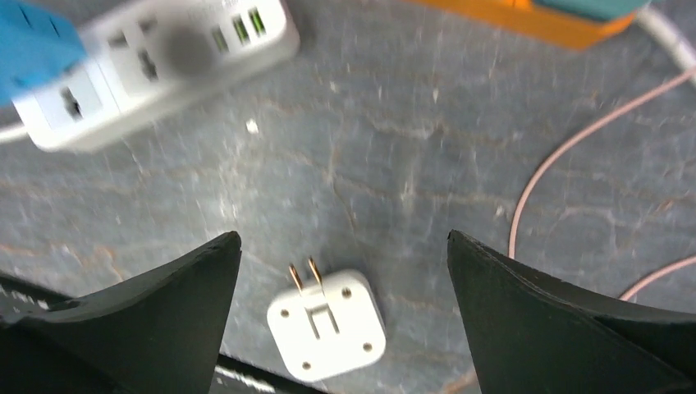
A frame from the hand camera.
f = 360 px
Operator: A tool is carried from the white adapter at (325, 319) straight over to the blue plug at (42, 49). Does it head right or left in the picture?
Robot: Left.
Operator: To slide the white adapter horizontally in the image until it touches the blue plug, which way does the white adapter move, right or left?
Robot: Left.
